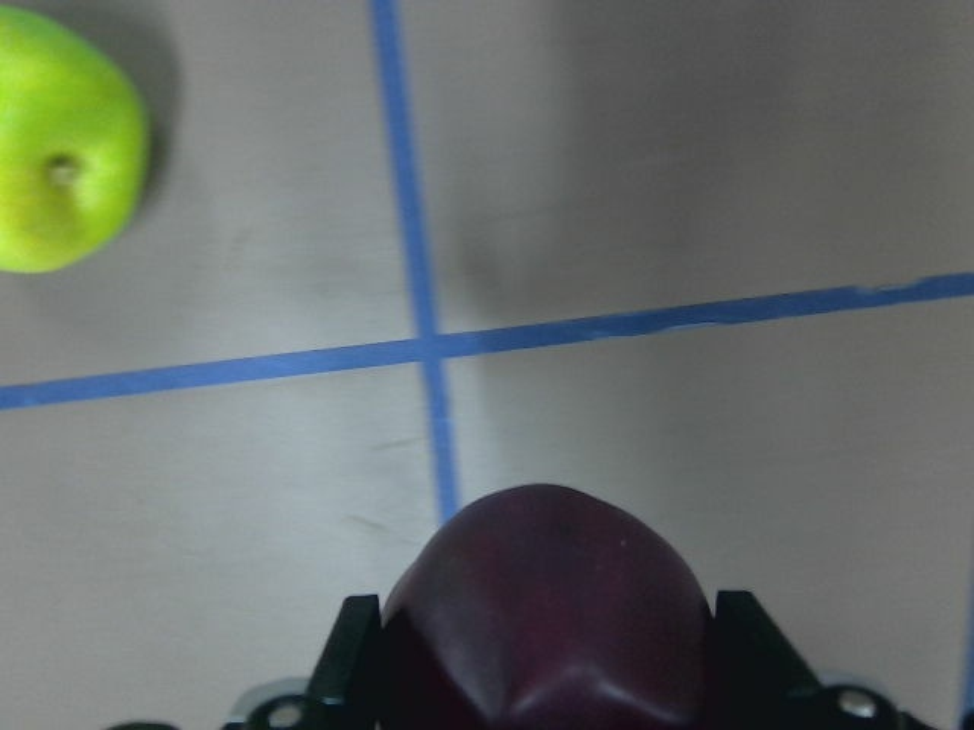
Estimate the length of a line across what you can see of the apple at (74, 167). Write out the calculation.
True span: about 7.4 cm
Edges: (74, 34), (74, 262)
Apparent span = 262 - 34 = 228 px
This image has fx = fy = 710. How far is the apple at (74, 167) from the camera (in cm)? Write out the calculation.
Depth = focal length * true span / apparent span = 710 * 7.4 / 228 = 23.0 cm
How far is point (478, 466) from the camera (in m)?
0.307
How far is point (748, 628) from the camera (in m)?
0.132
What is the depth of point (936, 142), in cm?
27.0
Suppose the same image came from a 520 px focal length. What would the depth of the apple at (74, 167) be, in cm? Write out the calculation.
Depth = focal length * true span / apparent span = 520 * 7.4 / 228 = 16.9 cm
